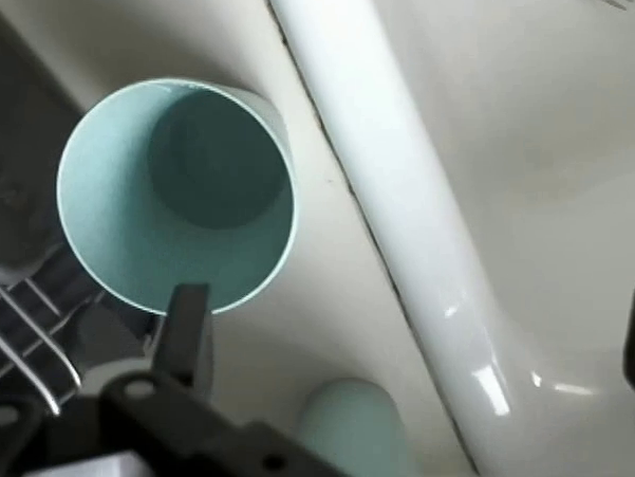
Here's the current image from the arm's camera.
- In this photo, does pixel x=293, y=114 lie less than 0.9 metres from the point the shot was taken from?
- yes
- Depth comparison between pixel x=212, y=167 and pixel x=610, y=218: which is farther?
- pixel x=610, y=218
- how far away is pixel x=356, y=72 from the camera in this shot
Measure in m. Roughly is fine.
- 0.37 metres
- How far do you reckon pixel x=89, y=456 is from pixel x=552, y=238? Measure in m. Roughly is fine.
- 0.51 metres
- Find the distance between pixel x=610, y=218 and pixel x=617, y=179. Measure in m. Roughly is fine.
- 0.03 metres
